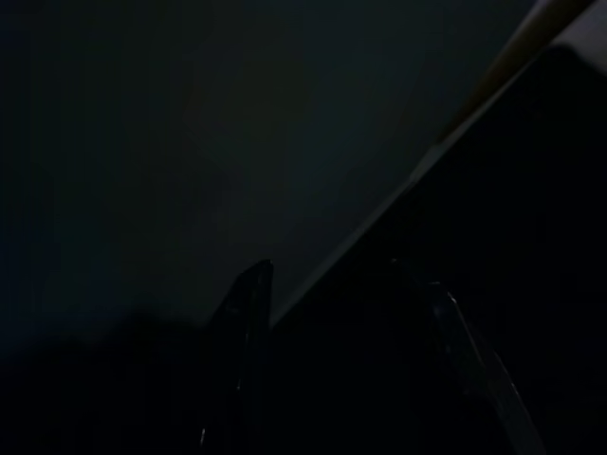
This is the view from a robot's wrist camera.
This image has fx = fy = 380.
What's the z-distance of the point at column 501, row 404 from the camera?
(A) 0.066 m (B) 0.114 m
(A) 0.066 m
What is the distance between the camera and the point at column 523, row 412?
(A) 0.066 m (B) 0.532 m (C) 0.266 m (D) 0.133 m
(A) 0.066 m
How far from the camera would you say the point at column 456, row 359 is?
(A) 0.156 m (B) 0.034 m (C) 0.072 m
(C) 0.072 m
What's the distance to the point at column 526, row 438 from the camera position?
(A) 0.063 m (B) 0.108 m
(A) 0.063 m
